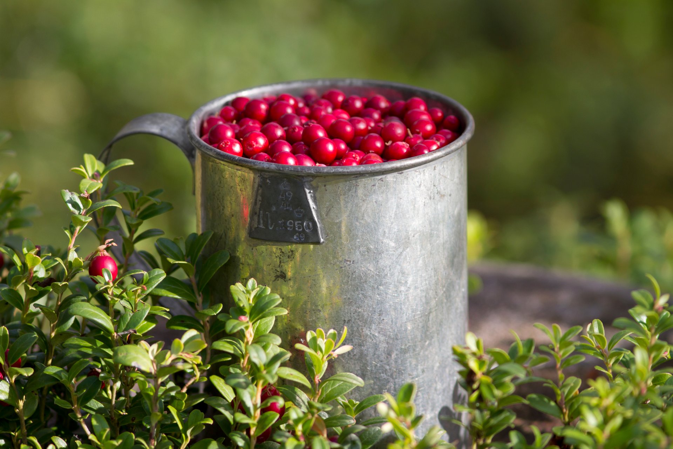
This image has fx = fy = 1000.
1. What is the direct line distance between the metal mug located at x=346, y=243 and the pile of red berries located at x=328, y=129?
roughly 1.8 in
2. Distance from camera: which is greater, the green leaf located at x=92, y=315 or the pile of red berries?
The pile of red berries is the farther one.
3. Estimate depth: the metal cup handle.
About 12.6 in from the camera.
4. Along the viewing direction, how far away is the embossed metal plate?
Looks like 11.2 in.
